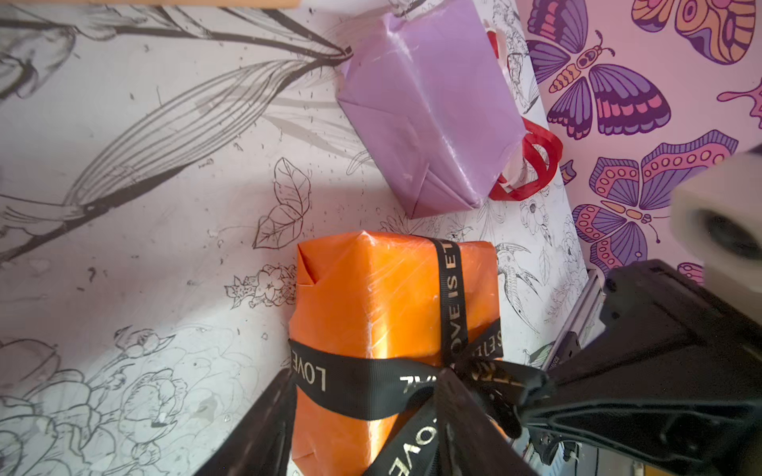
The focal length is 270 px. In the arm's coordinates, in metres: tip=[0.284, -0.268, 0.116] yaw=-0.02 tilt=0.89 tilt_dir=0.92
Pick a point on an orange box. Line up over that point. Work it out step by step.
Orange box: pixel (371, 296)
Where the gripper would land: (299, 353)
Offset right in the image ≈ 0.017 m
Offset up in the image ≈ 0.028 m
Image right, in the arm's axes = (cos(yaw), sin(yaw)) = (cos(-0.02), sin(-0.02)) = (1.000, -0.020)
Image up, in the arm's axes = (-sin(yaw), cos(yaw)) = (0.020, 1.000)
Move = offset right * image right + offset up * image up = 0.017 * (1.000, -0.020) + 0.028 * (0.020, 1.000) = (0.018, 0.028) m
Target = tip + move = (0.284, -0.268) + (0.018, 0.028) = (0.302, -0.240) m
Length of the move = sqrt(0.018^2 + 0.028^2) = 0.033 m
Lined up before the move (within 0.02 m)? 0.033 >= 0.02, so no
